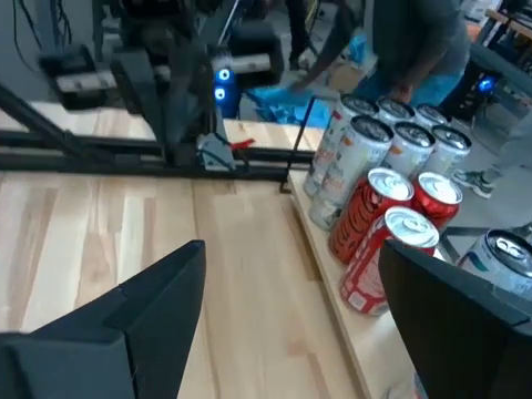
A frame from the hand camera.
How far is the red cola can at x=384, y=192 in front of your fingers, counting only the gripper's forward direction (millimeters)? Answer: Approximately 272 mm.
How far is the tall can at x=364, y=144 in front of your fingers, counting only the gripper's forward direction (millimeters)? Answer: Approximately 313 mm.
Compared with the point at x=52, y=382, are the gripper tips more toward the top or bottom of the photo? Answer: Top.
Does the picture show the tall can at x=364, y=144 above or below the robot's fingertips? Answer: Above.
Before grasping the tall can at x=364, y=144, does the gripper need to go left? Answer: No.
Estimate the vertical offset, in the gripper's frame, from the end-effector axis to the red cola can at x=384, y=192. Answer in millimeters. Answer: Down: 77 mm.
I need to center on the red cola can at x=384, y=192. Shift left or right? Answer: Right.
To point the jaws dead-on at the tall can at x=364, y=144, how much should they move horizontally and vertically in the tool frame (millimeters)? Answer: Right: 100 mm, down: 34 mm.
